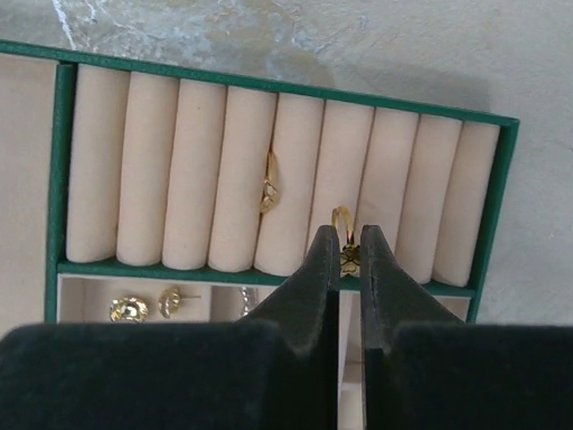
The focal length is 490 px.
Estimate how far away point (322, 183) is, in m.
0.17
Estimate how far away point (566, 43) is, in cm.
19.4
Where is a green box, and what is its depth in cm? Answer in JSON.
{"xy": [68, 58], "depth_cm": 13.9}
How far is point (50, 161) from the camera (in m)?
0.15
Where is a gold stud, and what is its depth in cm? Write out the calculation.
Position in the image: (128, 308)
Edges: (110, 309), (148, 309)
Size in the image = 148 - 110 = 38 px
Actual size ≈ 1.3 cm
Distance = focal length · actual size / size in the image = 490 · 1.3 / 38 = 16.8 cm
